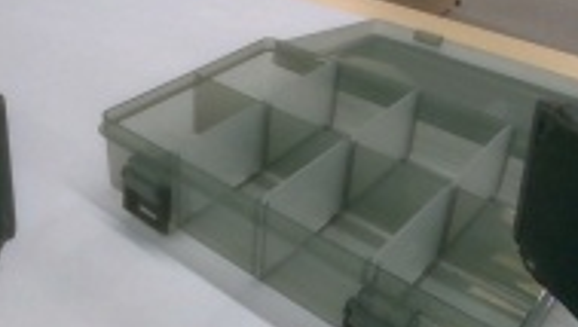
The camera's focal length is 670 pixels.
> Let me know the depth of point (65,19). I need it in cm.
49.5 centimetres
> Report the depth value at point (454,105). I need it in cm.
35.2 centimetres
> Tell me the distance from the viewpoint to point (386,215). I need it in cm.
31.8 centimetres
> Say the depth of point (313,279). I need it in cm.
26.3 centimetres
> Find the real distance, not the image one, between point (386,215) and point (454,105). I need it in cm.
7.5 centimetres
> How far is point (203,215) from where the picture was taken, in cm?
28.7 centimetres
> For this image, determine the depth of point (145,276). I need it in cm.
28.2 centimetres
